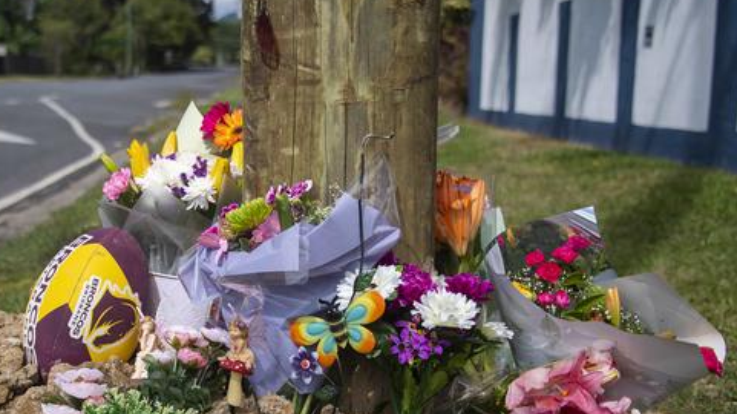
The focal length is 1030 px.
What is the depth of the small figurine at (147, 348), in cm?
290.0
